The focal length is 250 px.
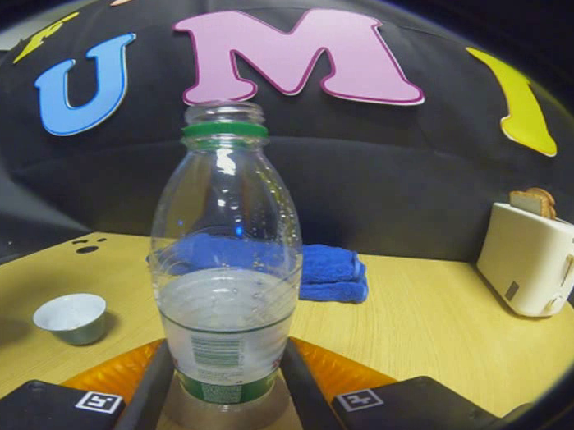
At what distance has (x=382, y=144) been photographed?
13.86 inches

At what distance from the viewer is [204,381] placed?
3.51 inches

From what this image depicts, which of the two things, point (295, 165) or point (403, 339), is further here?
point (295, 165)

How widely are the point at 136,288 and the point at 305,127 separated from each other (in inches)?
14.61

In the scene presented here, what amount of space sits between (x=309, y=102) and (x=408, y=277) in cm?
34.2

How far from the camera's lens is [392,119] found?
32.7 cm

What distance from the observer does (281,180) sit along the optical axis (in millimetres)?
109

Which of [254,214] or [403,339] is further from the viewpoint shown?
[403,339]

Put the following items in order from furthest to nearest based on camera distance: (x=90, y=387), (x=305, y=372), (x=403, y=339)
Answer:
(x=403, y=339)
(x=305, y=372)
(x=90, y=387)

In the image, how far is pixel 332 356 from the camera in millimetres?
108

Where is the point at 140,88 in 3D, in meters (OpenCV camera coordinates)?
(-0.257, -0.316, 0.364)

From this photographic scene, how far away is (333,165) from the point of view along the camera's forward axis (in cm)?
38.0

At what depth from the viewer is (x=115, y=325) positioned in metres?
0.201

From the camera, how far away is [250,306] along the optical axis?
0.285 feet

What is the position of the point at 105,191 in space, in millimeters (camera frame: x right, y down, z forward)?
(-402, -83, 456)

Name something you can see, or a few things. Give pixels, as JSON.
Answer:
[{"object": "round coaster", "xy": [224, 418]}, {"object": "white toaster", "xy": [532, 258]}, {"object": "water bottle", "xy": [224, 275]}]

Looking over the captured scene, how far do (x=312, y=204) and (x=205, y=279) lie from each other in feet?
1.125

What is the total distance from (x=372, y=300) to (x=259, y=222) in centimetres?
26.7
